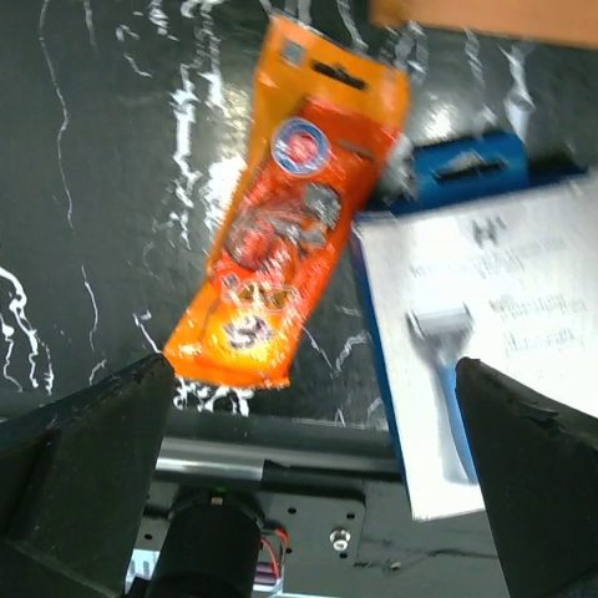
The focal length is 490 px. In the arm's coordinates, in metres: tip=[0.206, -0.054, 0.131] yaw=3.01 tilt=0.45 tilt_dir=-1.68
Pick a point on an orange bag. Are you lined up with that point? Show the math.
Orange bag: at (330, 106)
Going straight down, the gripper lands at: (321, 253)
Gap right in the image ≈ 0.004 m
Gap up in the image ≈ 0.072 m
Image right, in the arm's axes = (cos(yaw), sin(yaw)) = (cos(3.01), sin(3.01)) = (-0.991, 0.131)
Image up, in the arm's axes = (-sin(yaw), cos(yaw)) = (-0.131, -0.991)
Move = gap right × image right + gap up × image up = 0.004 × (-0.991, 0.131) + 0.072 × (-0.131, -0.991) = (-0.013, -0.071) m
Goal = tip + move = (0.206, -0.054) + (-0.013, -0.071) = (0.193, -0.125) m
Length of the move = √((-0.013)² + (-0.071)²) = 0.072 m
Lined up (within 0.02 m)? 0.072 ≥ 0.02, so no
